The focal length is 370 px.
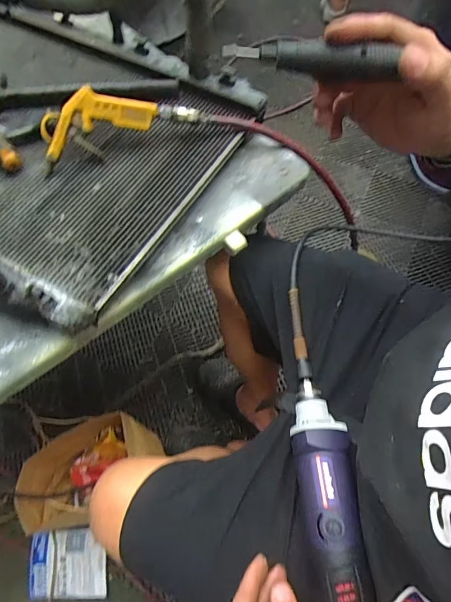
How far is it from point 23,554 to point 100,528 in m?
0.66

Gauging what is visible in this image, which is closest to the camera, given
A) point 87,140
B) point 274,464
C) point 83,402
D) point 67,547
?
point 274,464

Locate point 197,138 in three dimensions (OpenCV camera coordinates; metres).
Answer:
(-0.040, -0.230, 0.525)

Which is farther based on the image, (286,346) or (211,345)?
(211,345)

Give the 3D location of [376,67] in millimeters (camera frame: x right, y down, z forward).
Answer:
(114, -176, 280)

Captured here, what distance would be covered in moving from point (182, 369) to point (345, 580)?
2.545 ft

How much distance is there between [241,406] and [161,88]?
0.70m

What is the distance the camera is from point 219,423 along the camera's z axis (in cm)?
98.2

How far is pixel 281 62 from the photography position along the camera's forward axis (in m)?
0.28

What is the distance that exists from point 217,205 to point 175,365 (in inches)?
25.68

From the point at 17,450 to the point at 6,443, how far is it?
35mm

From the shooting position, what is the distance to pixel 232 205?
0.50 metres

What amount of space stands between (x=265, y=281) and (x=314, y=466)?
0.826 feet

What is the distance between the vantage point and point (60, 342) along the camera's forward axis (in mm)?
443

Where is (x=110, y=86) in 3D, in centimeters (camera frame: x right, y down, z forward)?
(-17.4, -32.5, 56.3)

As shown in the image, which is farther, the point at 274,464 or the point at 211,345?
the point at 211,345

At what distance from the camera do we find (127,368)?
106.1 cm

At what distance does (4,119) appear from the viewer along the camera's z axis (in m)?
0.52

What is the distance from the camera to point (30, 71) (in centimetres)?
58.6

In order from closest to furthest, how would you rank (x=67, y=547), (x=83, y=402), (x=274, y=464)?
1. (x=274, y=464)
2. (x=67, y=547)
3. (x=83, y=402)

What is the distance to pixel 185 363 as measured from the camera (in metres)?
1.07

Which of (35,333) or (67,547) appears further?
(67,547)

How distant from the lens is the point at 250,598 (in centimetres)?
30.7
